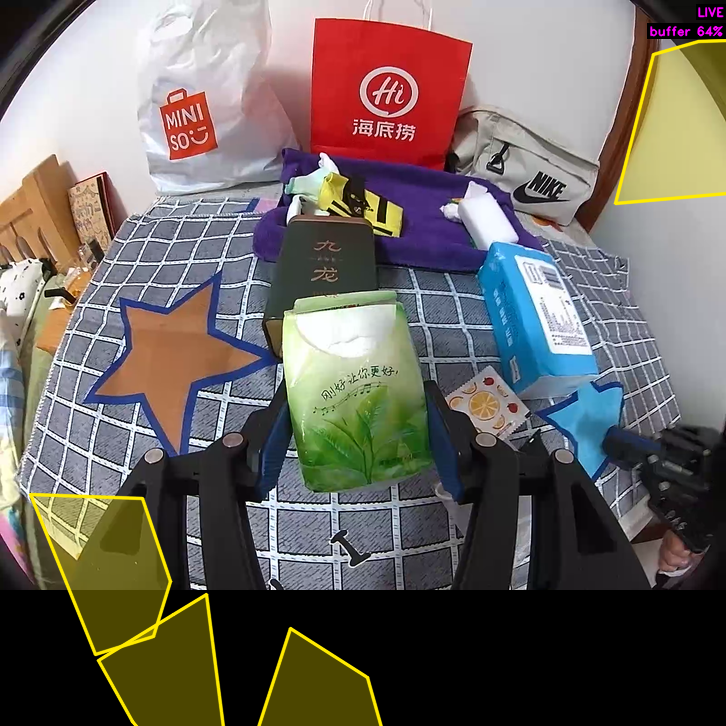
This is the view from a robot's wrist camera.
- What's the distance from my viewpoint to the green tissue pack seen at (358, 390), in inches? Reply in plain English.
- The depth is 4.1 inches.
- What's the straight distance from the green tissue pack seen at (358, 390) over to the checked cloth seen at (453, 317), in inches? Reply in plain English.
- roughly 7.6 inches
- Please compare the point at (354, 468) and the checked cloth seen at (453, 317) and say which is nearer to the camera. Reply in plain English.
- It looks like the point at (354, 468) is nearer.
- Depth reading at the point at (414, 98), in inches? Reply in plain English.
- The point at (414, 98) sits about 12.4 inches away.
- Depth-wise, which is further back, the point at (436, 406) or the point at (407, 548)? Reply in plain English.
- My answer is the point at (407, 548).
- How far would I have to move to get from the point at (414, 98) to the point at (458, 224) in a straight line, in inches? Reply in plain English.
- I'd say 8.1 inches.
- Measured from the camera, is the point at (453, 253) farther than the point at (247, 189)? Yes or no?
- No.
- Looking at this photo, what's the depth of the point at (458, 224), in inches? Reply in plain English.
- Roughly 14.5 inches from the viewpoint.
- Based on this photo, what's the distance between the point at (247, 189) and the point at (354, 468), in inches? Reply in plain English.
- It's about 16.0 inches.
